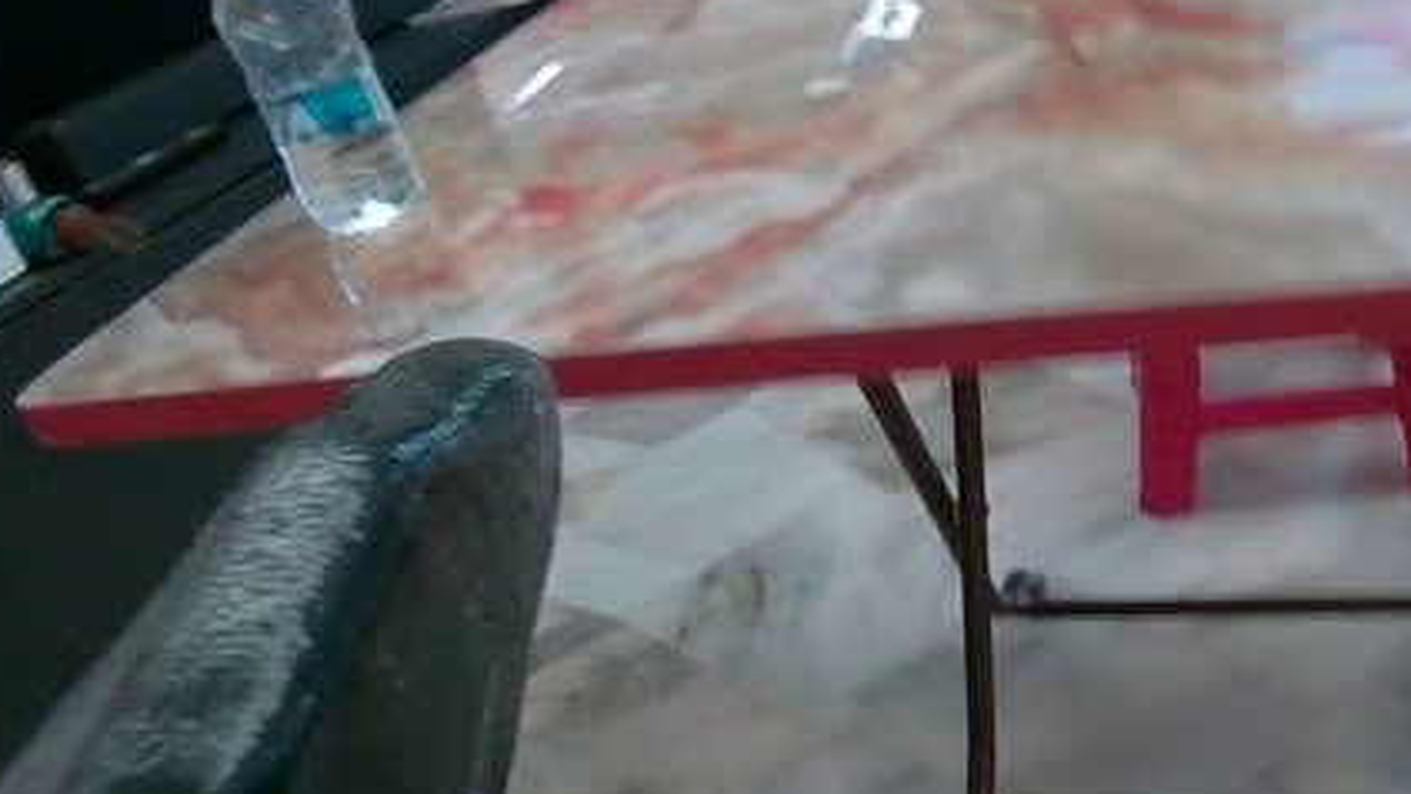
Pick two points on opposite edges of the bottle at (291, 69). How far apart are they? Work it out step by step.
True size ~ 4.8 cm
Endpoints: (253, 88), (358, 38)
Size in the image = sqrt((358 - 253)**2 + (88 - 38)**2) = 116 px
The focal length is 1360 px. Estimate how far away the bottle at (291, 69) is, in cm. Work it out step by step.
Distance = focal length * true size / size in the image = 1360 * 4.8 / 116 = 56.3 cm
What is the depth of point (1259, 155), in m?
0.414
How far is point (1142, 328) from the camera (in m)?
0.352
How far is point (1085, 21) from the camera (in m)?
0.573
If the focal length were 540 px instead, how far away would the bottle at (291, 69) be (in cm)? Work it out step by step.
Distance = focal length * true size / size in the image = 540 * 4.8 / 116 = 22.3 cm
